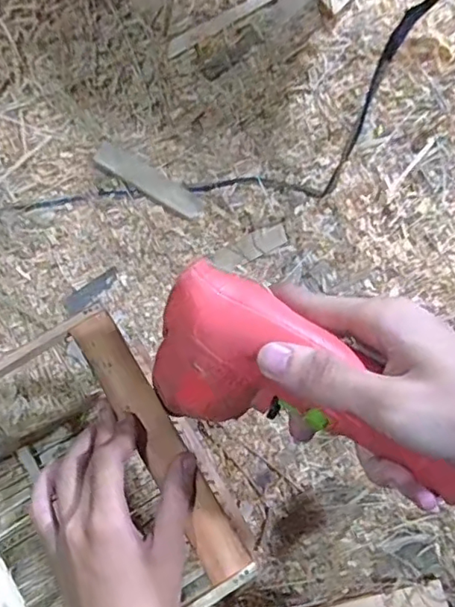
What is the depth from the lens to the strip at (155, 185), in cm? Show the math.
Edge pixels: (97, 149), (201, 213)
Actual span parallel to the image plane ≈ 13.8 cm
Span in pixels = √((201 - 97)² + (213 - 149)²) = 122 px
Focal length ≈ 580 px
Distance from the camera = focal length · actual span / span in pixels = 580 · 13.8 / 122 = 65.6 cm
